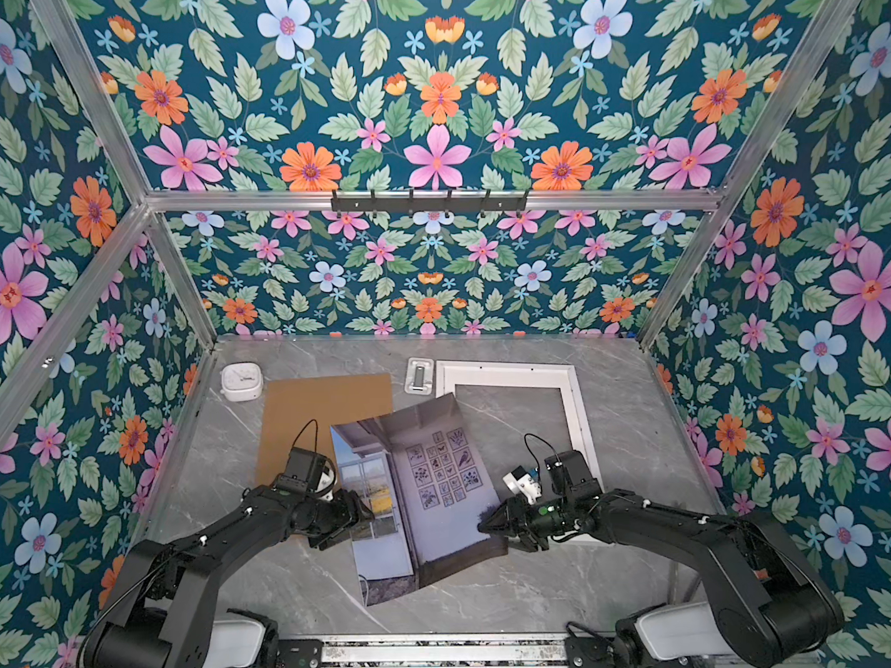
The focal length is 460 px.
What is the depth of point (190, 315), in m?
1.166
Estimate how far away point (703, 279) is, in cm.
103.6
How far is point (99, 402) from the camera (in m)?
0.849
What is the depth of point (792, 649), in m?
0.426
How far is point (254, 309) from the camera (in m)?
1.189
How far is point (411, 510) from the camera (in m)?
0.915
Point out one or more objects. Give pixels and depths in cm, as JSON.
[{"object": "white round device", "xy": [241, 382], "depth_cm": 108.7}, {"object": "black hook rail", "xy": [372, 203], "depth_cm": 92.9}]
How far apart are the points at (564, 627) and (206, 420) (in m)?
0.863
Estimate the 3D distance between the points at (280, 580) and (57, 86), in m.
0.910
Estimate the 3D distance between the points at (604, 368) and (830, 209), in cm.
52.2
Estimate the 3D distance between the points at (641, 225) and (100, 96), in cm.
107.7
